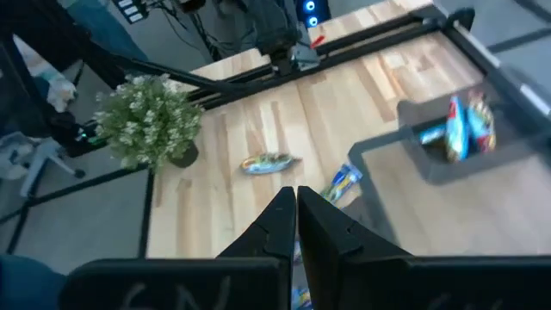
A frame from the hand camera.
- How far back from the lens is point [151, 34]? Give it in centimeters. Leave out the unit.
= 243.3
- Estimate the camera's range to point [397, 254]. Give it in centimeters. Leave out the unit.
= 6.0
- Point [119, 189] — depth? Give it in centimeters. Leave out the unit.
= 183.0
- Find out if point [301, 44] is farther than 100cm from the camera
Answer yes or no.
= no
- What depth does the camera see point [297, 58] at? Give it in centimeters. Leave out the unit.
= 65.5
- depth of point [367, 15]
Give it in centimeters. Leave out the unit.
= 73.6
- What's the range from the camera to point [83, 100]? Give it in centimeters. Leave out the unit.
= 261.3
